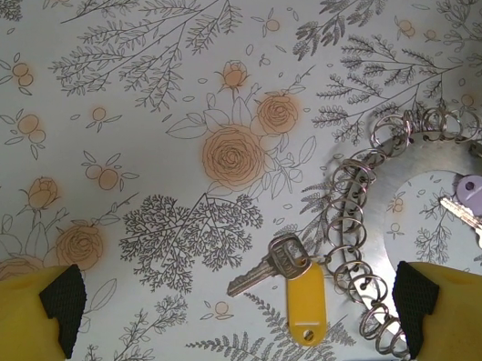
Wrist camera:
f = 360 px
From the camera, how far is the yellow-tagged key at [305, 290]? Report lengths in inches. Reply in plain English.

Along the camera's viewing axis, the yellow-tagged key at [305, 290] is 8.3 in out.

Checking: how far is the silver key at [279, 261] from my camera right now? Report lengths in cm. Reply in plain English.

Along the camera's viewing axis, the silver key at [279, 261] is 21.3 cm out.

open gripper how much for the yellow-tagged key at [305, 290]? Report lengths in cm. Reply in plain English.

Measured across, the yellow-tagged key at [305, 290] comes to 2.2 cm.

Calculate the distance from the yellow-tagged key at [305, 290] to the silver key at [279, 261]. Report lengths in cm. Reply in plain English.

The distance of the yellow-tagged key at [305, 290] from the silver key at [279, 261] is about 2.3 cm.

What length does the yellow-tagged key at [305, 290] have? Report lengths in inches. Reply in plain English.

At its longest, the yellow-tagged key at [305, 290] measures roughly 1.6 in.

